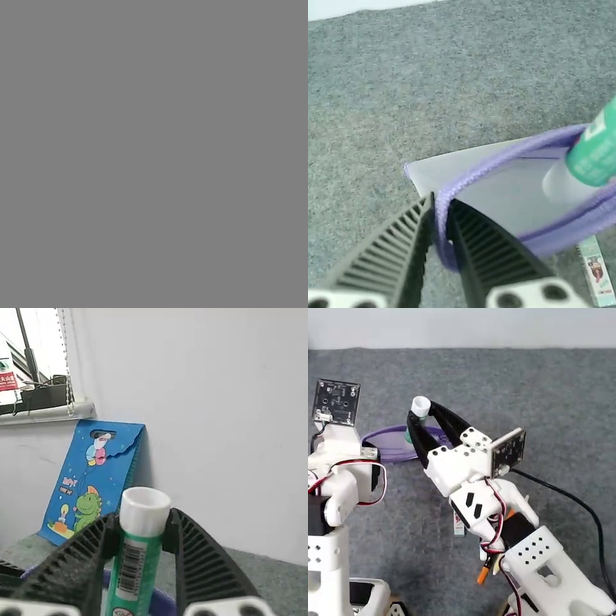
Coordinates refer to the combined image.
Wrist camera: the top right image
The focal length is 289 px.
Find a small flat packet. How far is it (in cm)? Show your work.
Location: (595, 279)
Edges: (585, 276), (606, 270)
Size in pixels = √((606 - 585)² + (276 - 270)²) = 22 px
Real size ≈ 1.9 cm
Distance from the camera = focal length · real size / size in pixels = 289 · 1.9 / 22 = 25.0 cm
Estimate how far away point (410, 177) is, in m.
0.32
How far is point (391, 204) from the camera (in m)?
0.31
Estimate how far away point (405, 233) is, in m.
0.10
